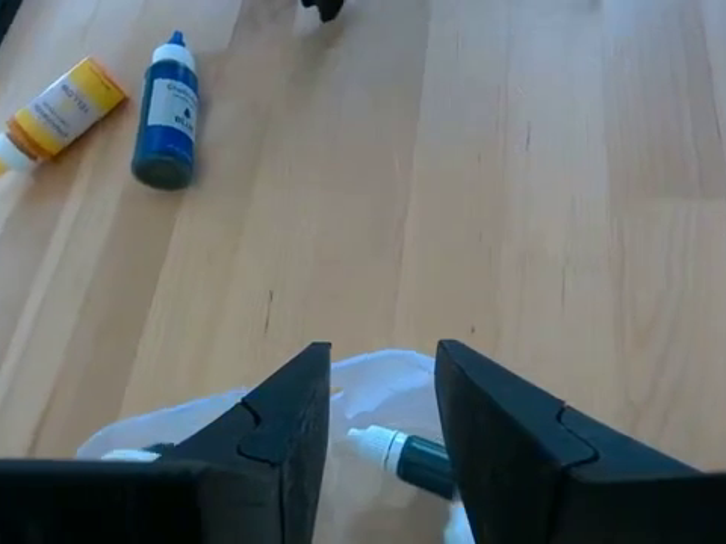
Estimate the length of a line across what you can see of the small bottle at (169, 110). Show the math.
Actual size: about 3.3 cm
Endpoints: (141, 108), (197, 113)
Size in the image = sqrt((197 - 141)^2 + (113 - 108)^2) = 56 px
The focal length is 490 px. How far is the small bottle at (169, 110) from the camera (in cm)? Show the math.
Distance = focal length * actual size / size in the image = 490 * 3.3 / 56 = 28.9 cm
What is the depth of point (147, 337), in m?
0.274
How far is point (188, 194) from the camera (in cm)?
30.6
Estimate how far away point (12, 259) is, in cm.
32.8
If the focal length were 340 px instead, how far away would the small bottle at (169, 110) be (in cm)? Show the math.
Distance = focal length * actual size / size in the image = 340 * 3.3 / 56 = 20.0 cm
